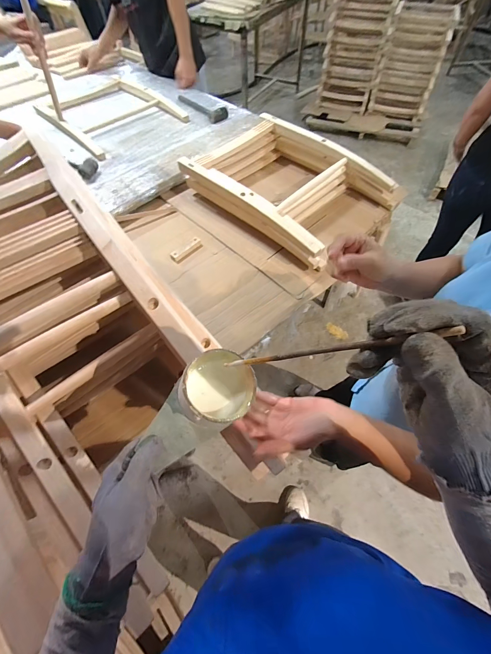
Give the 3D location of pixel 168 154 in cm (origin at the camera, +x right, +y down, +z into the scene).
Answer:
(-31.5, -71.3, 117.7)

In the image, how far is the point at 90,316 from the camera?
52.5cm

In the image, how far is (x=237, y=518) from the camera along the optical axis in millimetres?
1181

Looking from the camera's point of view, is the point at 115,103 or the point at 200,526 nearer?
the point at 200,526

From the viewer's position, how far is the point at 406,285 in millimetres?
459

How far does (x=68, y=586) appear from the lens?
0.25 metres

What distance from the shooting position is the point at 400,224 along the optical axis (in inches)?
85.78

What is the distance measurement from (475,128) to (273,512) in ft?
5.23

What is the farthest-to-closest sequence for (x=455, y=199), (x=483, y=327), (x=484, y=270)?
(x=455, y=199) → (x=484, y=270) → (x=483, y=327)

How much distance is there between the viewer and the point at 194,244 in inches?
37.77

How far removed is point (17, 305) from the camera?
71.0cm

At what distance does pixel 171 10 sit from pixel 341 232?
1.38 m

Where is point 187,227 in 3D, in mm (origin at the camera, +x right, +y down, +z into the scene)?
(-210, -357, 1028)

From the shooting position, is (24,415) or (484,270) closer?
(484,270)

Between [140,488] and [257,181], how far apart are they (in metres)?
1.20

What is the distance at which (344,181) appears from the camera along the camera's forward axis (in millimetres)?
1086

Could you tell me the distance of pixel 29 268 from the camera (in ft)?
1.83

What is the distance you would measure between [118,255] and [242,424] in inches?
13.87

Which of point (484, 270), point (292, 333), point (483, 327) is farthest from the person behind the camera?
point (292, 333)

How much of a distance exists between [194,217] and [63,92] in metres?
1.12

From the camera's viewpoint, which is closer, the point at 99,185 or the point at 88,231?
the point at 88,231

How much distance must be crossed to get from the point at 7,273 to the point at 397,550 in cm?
153.8

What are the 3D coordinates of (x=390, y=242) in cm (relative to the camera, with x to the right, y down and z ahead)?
(98.3, -57.2, 193.8)
